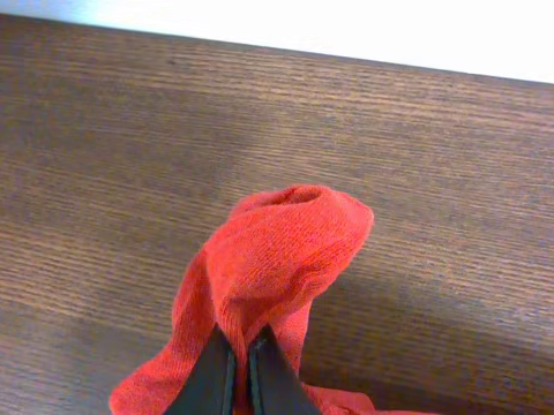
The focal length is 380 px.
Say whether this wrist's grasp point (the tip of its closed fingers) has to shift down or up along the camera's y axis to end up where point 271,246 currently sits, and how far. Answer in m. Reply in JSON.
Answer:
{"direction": "up", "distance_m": 0.024}

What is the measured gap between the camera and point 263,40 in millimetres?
193

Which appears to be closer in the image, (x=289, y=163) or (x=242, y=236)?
(x=242, y=236)

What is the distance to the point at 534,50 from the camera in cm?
17.7

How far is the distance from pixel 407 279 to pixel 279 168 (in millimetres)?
77

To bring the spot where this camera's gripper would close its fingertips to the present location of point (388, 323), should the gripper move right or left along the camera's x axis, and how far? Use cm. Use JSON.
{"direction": "right", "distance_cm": 5.7}

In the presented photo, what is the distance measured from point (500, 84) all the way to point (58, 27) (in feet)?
0.762

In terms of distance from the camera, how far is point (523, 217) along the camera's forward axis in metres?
0.177

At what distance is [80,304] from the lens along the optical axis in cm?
16.7

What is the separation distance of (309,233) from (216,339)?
0.035m

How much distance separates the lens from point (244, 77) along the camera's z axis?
0.623ft

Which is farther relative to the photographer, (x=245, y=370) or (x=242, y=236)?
(x=242, y=236)

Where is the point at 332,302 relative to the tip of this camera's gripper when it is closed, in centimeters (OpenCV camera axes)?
(3.3, 0.8, 7.4)

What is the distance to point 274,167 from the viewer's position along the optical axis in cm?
18.1

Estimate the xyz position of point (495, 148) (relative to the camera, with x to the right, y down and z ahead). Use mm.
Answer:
(102, -28, 183)

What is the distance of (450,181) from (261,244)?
12.1cm

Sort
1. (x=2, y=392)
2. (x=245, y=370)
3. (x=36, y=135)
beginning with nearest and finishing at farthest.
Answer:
(x=245, y=370) < (x=2, y=392) < (x=36, y=135)

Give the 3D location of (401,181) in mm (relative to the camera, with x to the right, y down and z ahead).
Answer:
(57, -12, 180)

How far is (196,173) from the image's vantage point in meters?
0.180

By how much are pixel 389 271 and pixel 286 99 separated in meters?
0.095

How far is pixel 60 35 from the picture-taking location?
19.5 centimetres

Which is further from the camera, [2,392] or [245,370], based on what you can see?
[2,392]

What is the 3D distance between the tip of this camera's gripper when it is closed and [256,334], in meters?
0.013

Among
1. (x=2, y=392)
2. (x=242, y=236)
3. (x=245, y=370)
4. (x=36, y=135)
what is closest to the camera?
(x=245, y=370)

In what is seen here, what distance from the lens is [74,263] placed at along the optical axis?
171 mm

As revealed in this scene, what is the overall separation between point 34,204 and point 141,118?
2.70 inches

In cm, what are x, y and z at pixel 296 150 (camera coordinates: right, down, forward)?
(0.9, -2.8, 18.3)
